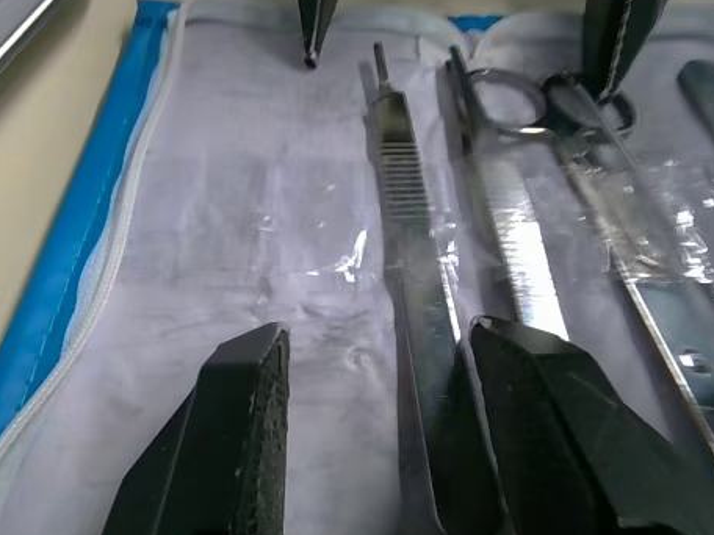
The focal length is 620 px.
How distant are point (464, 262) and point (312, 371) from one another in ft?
0.13

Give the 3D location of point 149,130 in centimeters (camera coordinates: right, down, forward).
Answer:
(-4.7, -3.1, 13.8)

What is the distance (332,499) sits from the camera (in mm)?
94

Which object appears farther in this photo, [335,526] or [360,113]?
[360,113]

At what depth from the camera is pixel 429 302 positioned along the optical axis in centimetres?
11.7

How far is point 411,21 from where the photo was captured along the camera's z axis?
0.588 ft

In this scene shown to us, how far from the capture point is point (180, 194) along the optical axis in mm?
132

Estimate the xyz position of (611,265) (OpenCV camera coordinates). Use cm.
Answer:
(5.1, 0.0, 12.6)

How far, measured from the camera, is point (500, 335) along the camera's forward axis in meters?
0.09

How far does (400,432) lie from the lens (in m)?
0.10

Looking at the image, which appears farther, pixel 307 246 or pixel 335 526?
pixel 307 246

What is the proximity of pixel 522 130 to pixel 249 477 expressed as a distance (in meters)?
0.11

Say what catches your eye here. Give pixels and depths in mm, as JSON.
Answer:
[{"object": "flat handle", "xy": [411, 216], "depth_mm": 131}]

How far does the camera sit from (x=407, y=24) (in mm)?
179

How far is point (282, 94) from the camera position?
15.8 centimetres

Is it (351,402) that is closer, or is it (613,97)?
(351,402)

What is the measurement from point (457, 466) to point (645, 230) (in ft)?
0.23

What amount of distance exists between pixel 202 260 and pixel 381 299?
0.117ft
